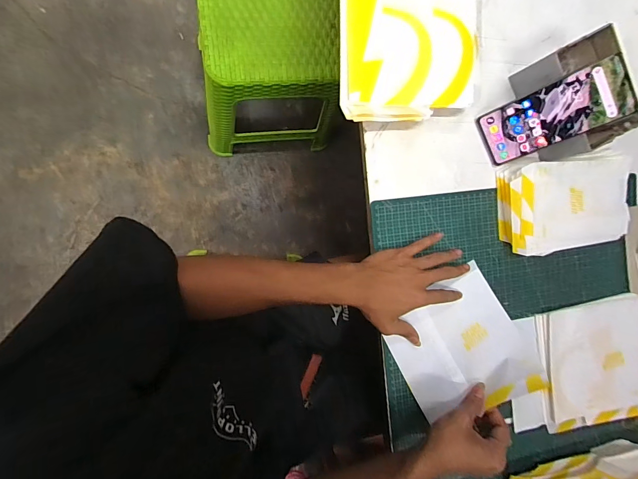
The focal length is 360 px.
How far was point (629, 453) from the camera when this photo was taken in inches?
22.26

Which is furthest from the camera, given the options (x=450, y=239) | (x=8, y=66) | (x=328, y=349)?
(x=8, y=66)

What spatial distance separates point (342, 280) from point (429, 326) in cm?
17.6

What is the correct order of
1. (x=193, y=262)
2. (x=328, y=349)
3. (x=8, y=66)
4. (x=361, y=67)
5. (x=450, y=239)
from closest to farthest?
(x=193, y=262)
(x=361, y=67)
(x=450, y=239)
(x=328, y=349)
(x=8, y=66)

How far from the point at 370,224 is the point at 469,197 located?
0.15 m

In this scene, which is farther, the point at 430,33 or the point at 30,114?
the point at 30,114

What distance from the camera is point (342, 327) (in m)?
0.62

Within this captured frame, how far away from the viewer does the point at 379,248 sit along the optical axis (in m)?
0.50

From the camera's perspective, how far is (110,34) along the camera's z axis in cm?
100.0

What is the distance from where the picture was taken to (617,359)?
581 mm

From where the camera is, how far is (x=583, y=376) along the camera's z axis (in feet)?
1.86

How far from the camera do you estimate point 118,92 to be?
1008 mm

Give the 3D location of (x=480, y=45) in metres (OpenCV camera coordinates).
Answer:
(0.232, -0.277, 0.513)

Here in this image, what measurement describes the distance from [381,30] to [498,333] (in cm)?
43.2

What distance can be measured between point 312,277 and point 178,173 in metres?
0.78

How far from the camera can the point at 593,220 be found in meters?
0.54

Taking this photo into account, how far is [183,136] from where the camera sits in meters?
1.05

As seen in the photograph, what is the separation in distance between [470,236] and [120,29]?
108.9 cm

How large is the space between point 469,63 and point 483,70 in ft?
0.23

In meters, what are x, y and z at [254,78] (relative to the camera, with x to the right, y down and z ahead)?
(-0.116, -0.290, 0.647)

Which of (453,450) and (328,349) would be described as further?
(328,349)

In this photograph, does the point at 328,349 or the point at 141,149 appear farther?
the point at 141,149

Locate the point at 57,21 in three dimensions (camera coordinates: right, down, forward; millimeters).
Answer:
(-716, -596, 978)
